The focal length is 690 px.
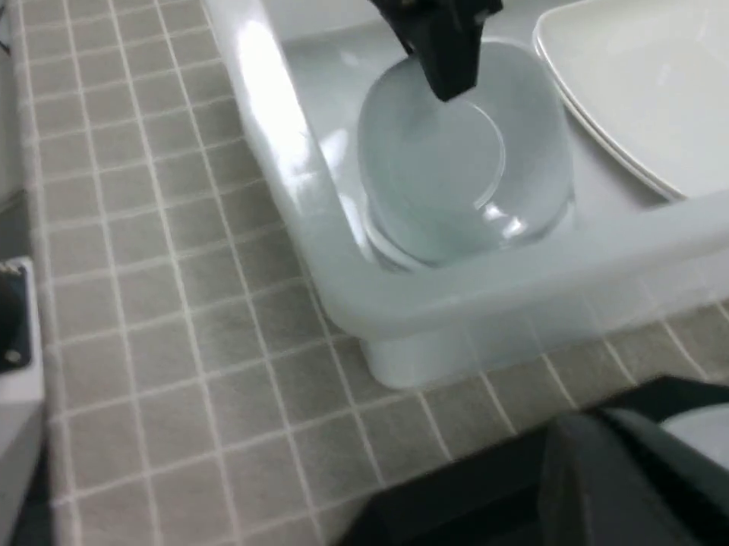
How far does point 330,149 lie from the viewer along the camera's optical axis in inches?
19.71

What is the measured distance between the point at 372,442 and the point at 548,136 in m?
0.206

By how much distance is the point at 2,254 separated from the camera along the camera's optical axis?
61.7cm

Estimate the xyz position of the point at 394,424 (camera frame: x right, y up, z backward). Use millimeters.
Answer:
(17, -84, -381)

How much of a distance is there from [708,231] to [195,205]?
32.0 cm

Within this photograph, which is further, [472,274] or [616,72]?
[616,72]

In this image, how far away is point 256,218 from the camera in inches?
18.38

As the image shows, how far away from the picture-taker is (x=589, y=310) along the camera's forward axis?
14.22 inches

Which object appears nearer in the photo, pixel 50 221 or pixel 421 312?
pixel 421 312

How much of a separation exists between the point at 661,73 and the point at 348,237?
1.110ft

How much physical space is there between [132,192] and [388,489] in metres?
0.280

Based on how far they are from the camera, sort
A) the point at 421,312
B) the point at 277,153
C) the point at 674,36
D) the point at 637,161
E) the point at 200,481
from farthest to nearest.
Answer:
the point at 674,36
the point at 637,161
the point at 200,481
the point at 277,153
the point at 421,312

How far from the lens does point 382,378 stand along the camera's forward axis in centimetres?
38.6

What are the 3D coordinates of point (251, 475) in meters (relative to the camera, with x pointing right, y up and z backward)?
(-0.060, -0.108, -0.364)

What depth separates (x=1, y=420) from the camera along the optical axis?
1.312ft

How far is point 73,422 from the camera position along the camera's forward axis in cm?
38.1

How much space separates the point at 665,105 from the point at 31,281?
0.442m

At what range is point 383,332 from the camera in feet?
0.866

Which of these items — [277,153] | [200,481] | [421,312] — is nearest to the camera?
[421,312]

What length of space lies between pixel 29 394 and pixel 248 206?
182 millimetres

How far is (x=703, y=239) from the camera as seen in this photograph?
0.280 m

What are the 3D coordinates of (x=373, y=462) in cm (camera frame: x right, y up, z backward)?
(0.5, -10.2, -36.9)

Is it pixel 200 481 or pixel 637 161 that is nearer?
pixel 200 481
